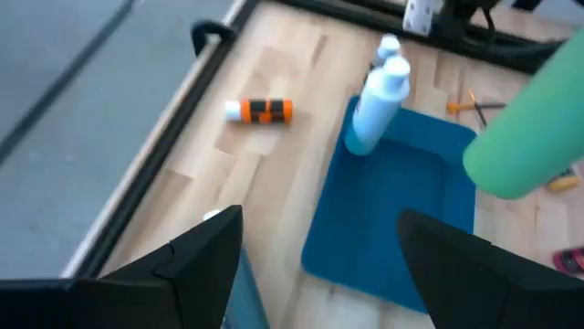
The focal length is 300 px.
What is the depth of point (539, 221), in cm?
42.4
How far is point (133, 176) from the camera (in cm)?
40.0
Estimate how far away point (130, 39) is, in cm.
164.7
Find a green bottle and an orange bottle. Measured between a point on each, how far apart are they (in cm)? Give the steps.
Green bottle: pixel (534, 129), depth ≈ 14.0 cm
Orange bottle: pixel (260, 110), depth ≈ 43.6 cm
Difference across the image ≈ 17.8 cm
Depth difference = 43.6 − 14.0 = 29.6 cm
Distance = √(difference across the image² + depth difference²) = √(17.8² + 29.6²) = 34.5 cm
